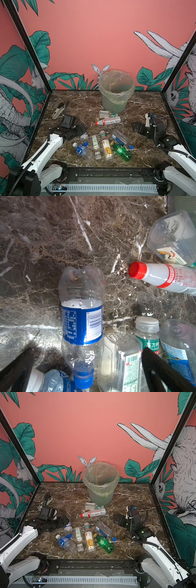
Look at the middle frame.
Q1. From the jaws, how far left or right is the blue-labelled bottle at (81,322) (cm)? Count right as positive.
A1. -0.5

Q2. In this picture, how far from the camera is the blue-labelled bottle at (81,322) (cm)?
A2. 13.0

